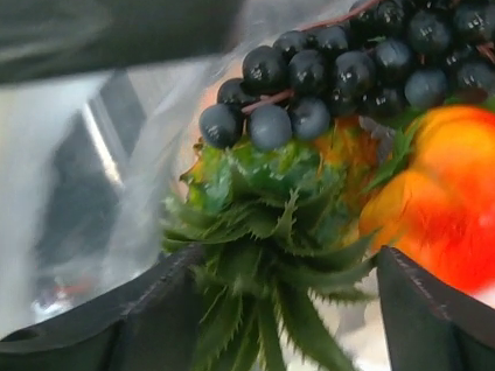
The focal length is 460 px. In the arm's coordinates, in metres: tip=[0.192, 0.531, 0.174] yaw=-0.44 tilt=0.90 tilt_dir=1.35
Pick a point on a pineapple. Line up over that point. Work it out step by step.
Pineapple: at (271, 214)
Spot straight below the gripper: (305, 249)
Gap right in the image ≈ -0.014 m
Gap up in the image ≈ 0.012 m
Image right, in the arm's axes = (cos(yaw), sin(yaw)) = (cos(-0.44), sin(-0.44)) = (0.905, -0.426)
Image up, in the arm's axes = (-sin(yaw), cos(yaw)) = (0.426, 0.905)
Move = gap right · image right + gap up · image up = -0.014 · (0.905, -0.426) + 0.012 · (0.426, 0.905) = (-0.008, 0.017) m
Target = tip + move = (0.192, 0.531) + (-0.008, 0.017) = (0.184, 0.548) m
Distance to move = √((-0.008)² + 0.017²) = 0.019 m
Lined up already (within 0.02 m)? 0.019 < 0.02, so yes
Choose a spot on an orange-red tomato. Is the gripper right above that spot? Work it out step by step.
Orange-red tomato: at (468, 208)
Spot straight below the gripper: (305, 249)
Gap right in the image ≈ 0.058 m
Gap up in the image ≈ 0.015 m
Image right, in the arm's axes = (cos(yaw), sin(yaw)) = (cos(-0.44), sin(-0.44)) = (0.905, -0.426)
Image up, in the arm's axes = (-sin(yaw), cos(yaw)) = (0.426, 0.905)
Move = gap right · image right + gap up · image up = 0.058 · (0.905, -0.426) + 0.015 · (0.426, 0.905) = (0.059, -0.011) m
Target = tip + move = (0.192, 0.531) + (0.059, -0.011) = (0.251, 0.520) m
Distance to move = √(0.059² + (-0.011)²) = 0.060 m
Lined up (within 0.02 m)? 0.060 ≥ 0.02, so no
